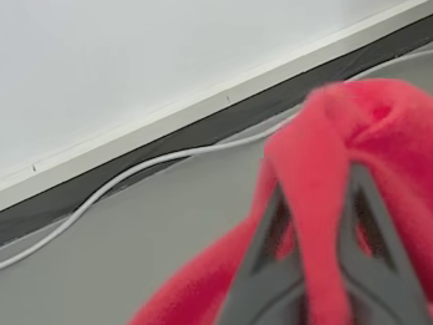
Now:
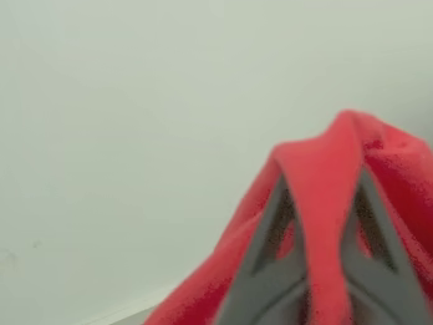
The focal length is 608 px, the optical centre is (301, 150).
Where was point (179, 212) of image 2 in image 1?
[150, 8]
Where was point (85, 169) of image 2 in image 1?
out of view
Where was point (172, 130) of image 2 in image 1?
out of view
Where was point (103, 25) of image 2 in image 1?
out of view
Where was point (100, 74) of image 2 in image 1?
out of view
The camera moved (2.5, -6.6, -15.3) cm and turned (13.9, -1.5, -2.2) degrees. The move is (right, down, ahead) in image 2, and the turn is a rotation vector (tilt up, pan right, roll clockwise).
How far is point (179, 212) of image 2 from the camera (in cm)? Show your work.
In image 1: (150, 8)
Lens distortion: small
Corrected for the turn = (150, 8) rotated by (-13.9, 1.5, 2.2) degrees = (173, 153)
Parallax in y = 153 - 212 = -59 px
Pixels from centre = 153 - 150 = 3 px
Depth = (focal length × move down - pixels from centre × move ahead) / parallax = (608 × (-6.6) - 3 × (-15.3)) / (-59) = (-4012.8 - (-45.9)) / (-59) = -3966.9 / (-59) = 67.2 cm
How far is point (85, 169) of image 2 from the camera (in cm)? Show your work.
In image 1: out of view, so can't triangulate
Depth by eye ≈ 59.5 cm
